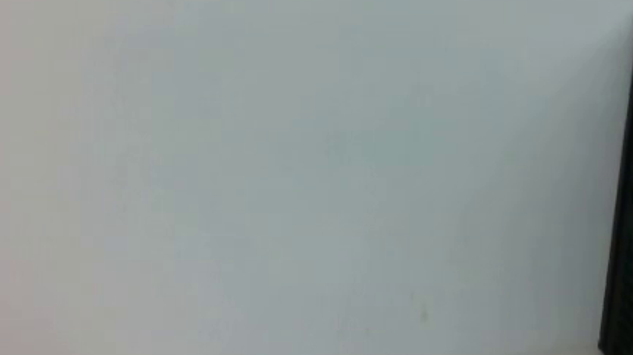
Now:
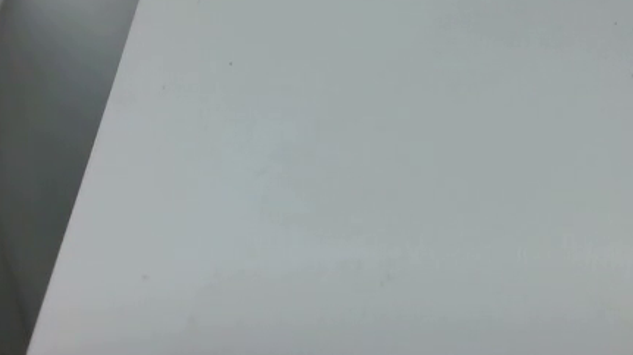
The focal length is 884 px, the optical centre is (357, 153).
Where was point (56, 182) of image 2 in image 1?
out of view
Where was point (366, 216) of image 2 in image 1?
out of view
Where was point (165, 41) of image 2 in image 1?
out of view
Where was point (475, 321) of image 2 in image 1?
out of view
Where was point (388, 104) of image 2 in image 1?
out of view
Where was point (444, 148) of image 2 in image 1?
out of view
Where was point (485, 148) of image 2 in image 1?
out of view
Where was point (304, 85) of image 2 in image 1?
out of view
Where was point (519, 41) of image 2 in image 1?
out of view
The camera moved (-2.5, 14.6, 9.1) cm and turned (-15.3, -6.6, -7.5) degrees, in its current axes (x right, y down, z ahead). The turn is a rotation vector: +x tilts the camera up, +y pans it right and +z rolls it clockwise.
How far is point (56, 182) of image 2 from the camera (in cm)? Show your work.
In image 1: out of view, so can't triangulate
Depth by eye ≈ 74.2 cm
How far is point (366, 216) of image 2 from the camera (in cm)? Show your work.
In image 1: out of view, so can't triangulate
Depth by eye ≈ 36.2 cm
